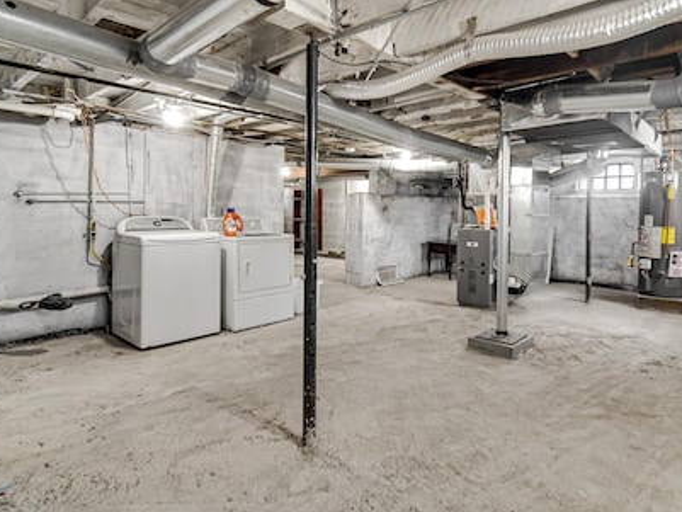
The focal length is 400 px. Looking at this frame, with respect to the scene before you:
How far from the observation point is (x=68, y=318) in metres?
4.22

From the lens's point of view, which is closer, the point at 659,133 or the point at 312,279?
the point at 312,279

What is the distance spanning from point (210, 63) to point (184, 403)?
6.41 ft

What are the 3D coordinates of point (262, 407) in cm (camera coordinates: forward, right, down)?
(258, -42, 87)

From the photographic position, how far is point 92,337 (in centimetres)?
416

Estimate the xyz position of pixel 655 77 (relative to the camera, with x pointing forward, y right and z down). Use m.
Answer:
(2.37, 2.19, -1.24)

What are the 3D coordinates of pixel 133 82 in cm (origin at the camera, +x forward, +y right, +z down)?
(309, -142, -126)

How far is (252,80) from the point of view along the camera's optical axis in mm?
2339

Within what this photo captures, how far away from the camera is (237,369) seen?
319 centimetres

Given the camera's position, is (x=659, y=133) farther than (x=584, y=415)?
Yes

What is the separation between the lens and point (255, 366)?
128 inches

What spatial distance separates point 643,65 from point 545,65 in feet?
2.28

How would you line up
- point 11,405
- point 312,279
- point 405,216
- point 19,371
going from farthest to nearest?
point 405,216, point 19,371, point 11,405, point 312,279

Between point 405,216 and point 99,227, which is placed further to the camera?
point 405,216

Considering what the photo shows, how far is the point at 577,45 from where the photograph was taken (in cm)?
160

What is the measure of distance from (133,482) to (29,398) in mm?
1331

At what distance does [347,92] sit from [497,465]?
2.33m

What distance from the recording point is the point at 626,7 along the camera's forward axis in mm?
1428

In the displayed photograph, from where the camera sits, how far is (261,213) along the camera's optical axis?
539 cm

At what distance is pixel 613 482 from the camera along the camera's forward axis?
1.64 meters

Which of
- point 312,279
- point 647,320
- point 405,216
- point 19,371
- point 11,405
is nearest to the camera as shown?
point 312,279

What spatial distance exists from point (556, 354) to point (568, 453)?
1437 mm

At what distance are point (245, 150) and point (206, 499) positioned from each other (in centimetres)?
414
